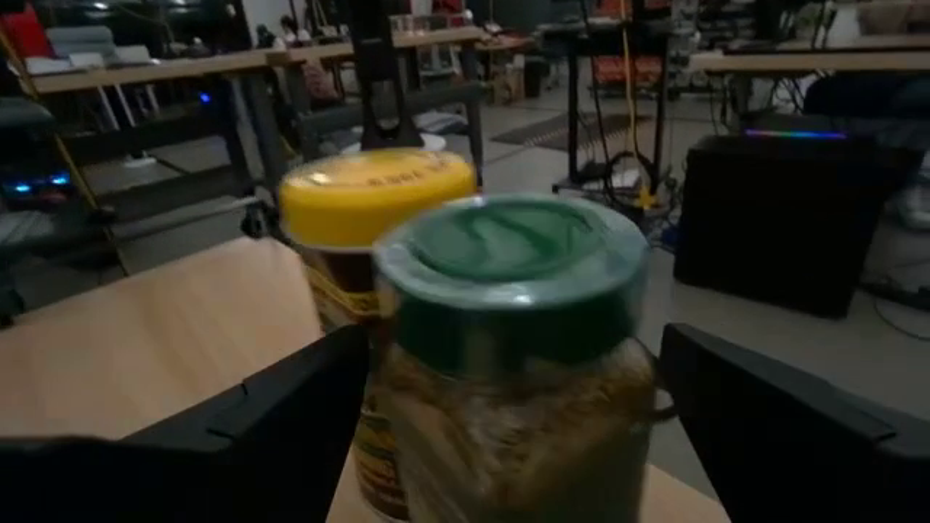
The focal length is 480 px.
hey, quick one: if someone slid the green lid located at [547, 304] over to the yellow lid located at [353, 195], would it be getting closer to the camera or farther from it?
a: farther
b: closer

a: farther

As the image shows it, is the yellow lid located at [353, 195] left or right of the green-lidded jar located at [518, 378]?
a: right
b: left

b: left

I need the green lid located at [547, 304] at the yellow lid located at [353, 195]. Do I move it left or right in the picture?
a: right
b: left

b: left

